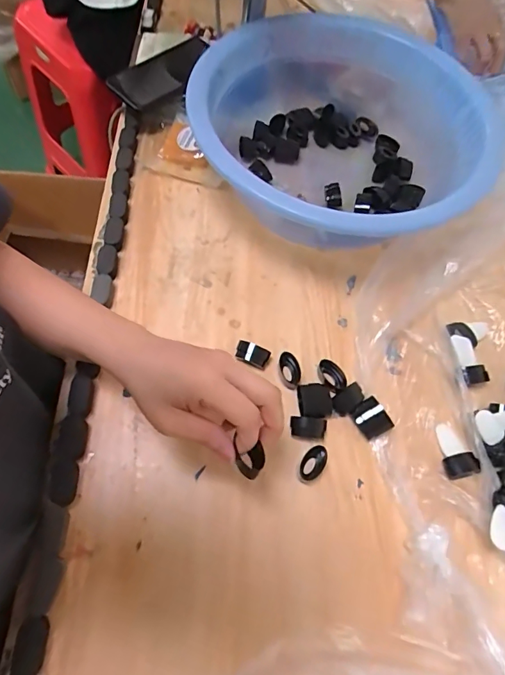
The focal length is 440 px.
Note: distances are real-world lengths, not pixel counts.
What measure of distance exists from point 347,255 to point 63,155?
1.09 metres

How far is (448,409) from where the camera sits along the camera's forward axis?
1.477 ft

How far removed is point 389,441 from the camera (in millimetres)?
435

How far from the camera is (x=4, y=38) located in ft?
4.37

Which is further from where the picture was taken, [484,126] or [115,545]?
[484,126]

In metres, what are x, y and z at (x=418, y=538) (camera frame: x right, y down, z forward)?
(0.136, 0.164, 0.375)

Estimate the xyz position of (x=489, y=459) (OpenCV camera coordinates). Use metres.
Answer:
(0.219, 0.112, 0.420)

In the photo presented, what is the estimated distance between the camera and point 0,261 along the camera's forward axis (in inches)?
14.92

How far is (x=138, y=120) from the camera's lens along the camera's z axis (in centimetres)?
57.2

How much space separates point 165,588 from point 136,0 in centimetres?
89.2

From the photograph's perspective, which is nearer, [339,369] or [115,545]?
[115,545]

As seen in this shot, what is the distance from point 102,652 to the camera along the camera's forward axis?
0.34m

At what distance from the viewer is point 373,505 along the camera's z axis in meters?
0.41

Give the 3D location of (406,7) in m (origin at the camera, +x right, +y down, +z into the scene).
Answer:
(0.242, -0.519, 0.674)

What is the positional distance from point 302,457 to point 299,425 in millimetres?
29

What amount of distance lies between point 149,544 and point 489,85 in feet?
2.05

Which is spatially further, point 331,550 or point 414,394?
point 414,394

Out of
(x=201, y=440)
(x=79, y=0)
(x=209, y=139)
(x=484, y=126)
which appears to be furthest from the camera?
(x=79, y=0)

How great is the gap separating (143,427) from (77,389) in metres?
0.07

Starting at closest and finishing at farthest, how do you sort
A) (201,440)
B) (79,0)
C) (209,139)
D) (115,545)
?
(201,440)
(115,545)
(209,139)
(79,0)

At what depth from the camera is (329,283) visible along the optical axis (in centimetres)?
51.1

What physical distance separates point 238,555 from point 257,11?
1.953ft

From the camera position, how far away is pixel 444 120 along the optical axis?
58.8cm
